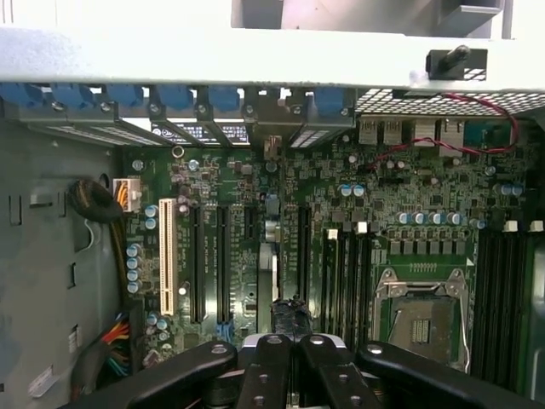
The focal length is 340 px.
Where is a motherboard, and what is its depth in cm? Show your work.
Pixel: (329, 227)
Endpoints: (128, 240), (478, 246)
Size in the image = √((478 - 128)² + (246 - 240)²) = 350 px
Physical size ≈ 27.4 cm
Depth = focal length × physical size / size in the image = 340 × 27.4 / 350 = 26.6 cm
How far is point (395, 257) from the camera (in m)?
0.26
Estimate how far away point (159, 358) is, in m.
0.26
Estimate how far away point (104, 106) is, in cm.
14.0
